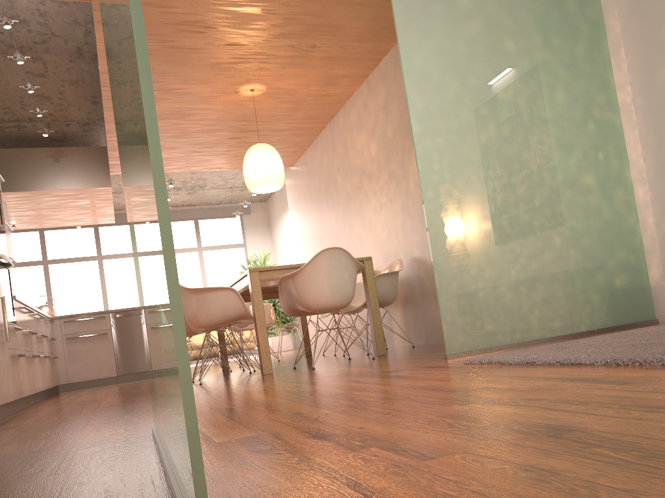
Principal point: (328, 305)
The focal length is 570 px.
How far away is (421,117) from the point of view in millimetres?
3277

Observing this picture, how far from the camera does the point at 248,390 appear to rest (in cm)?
313

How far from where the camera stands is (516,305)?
3.37m

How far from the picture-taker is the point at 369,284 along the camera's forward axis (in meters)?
4.65

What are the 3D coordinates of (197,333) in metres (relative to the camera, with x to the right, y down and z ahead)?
(-1.31, 0.29, 5.76)

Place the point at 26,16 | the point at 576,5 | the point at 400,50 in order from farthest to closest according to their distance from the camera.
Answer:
the point at 26,16 > the point at 576,5 > the point at 400,50

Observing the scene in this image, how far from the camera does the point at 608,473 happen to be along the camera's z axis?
792 millimetres

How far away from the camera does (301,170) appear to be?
8244mm

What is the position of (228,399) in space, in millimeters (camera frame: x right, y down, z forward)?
(-482, 456, 2761)

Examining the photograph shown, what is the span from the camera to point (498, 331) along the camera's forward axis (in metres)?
3.31

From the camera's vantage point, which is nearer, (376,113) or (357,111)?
(376,113)

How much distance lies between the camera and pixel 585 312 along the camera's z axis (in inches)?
139

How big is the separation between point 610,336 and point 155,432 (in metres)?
2.32

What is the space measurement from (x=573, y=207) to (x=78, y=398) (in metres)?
4.10

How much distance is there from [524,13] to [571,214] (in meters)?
1.30

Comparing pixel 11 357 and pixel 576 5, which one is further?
pixel 11 357

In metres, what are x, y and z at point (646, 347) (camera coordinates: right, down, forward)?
(1.19, 0.16, 2.14)

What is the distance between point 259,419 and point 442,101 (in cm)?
231

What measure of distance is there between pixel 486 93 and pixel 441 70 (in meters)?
0.32

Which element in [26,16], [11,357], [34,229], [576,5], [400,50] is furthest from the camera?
[34,229]

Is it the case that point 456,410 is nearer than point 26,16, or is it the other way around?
point 456,410

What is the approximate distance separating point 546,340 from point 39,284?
10.6m

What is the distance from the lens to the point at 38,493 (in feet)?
3.99
